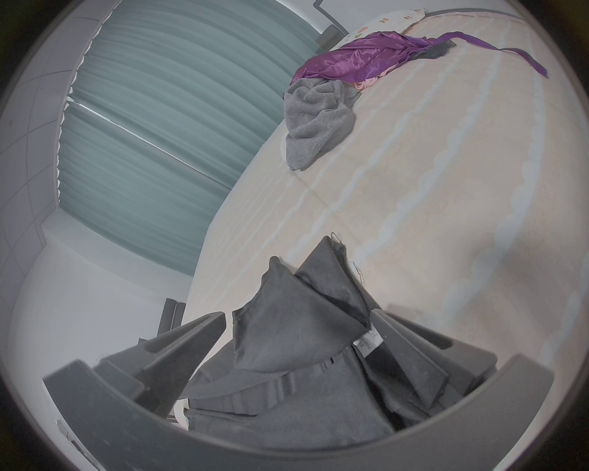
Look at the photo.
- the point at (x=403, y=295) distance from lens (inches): 4
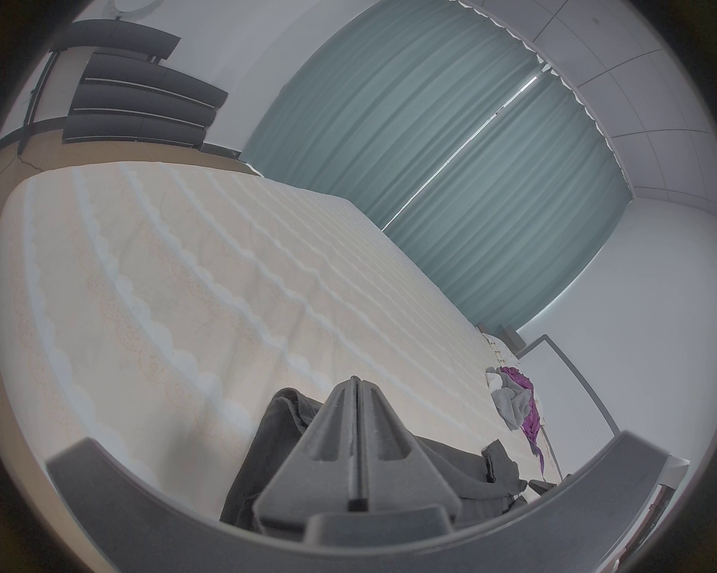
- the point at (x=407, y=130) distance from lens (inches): 50
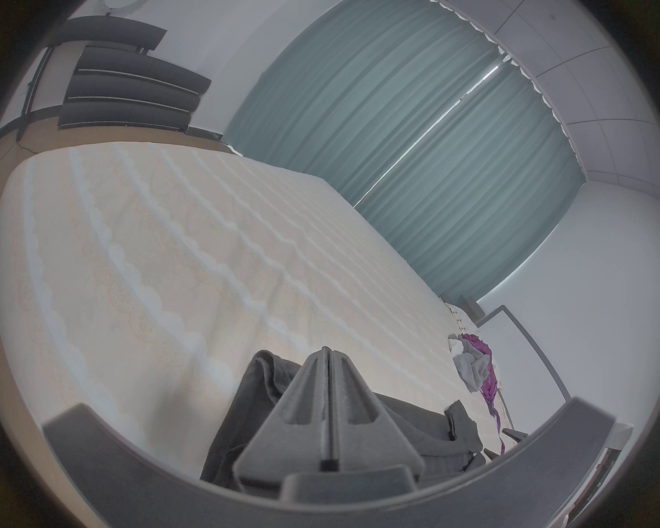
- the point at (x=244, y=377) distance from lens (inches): 5
